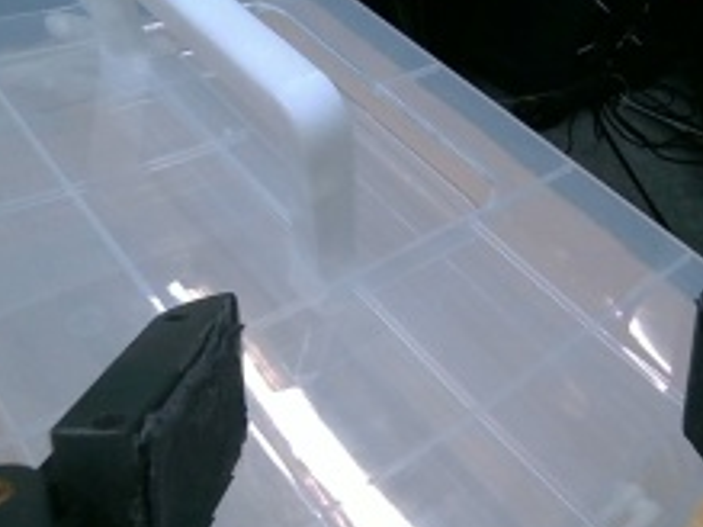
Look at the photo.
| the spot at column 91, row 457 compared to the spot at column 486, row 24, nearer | spot at column 91, row 457 |
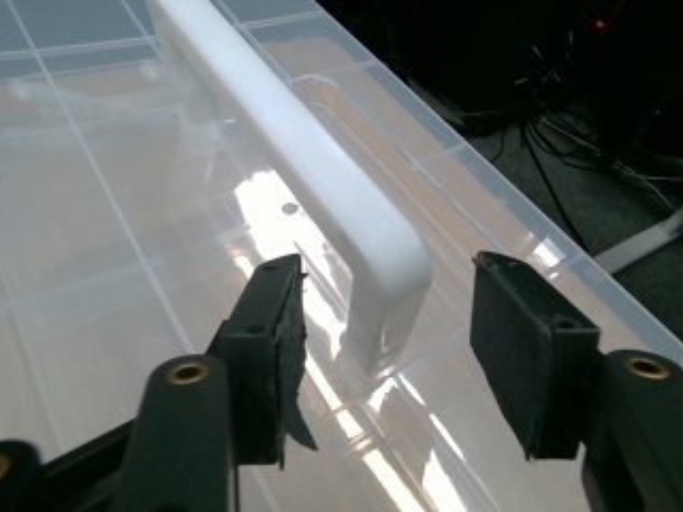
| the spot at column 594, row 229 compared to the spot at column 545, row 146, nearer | spot at column 594, row 229 |
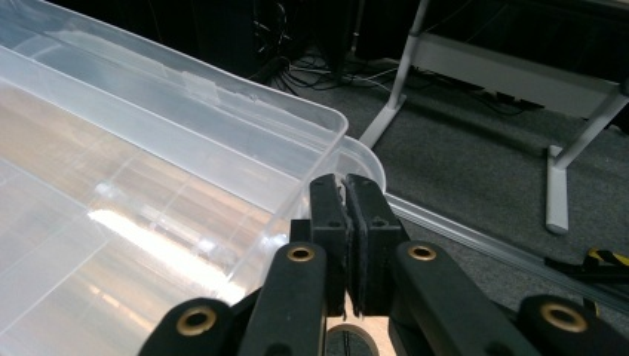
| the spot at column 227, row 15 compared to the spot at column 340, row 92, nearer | spot at column 227, row 15 |
